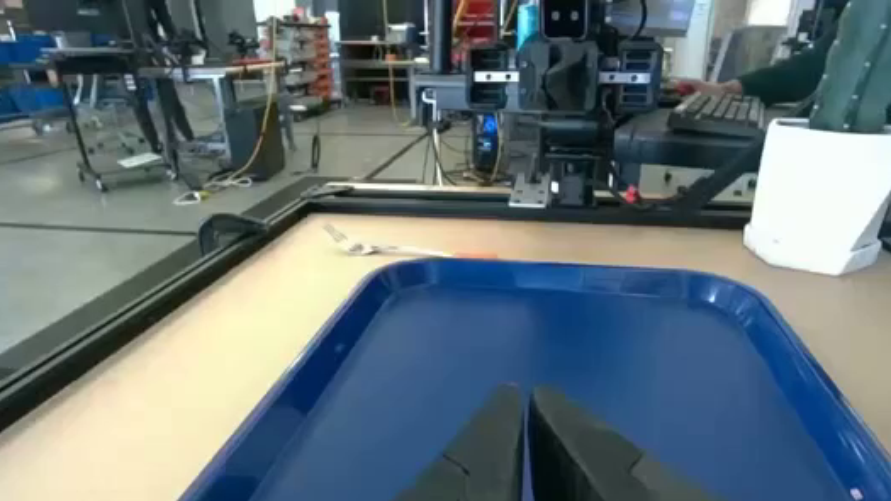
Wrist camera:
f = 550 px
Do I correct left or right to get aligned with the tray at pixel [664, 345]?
right

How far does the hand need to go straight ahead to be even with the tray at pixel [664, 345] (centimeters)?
34.8 cm

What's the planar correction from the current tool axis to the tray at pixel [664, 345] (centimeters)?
right: 15.5 cm / down: 13.8 cm

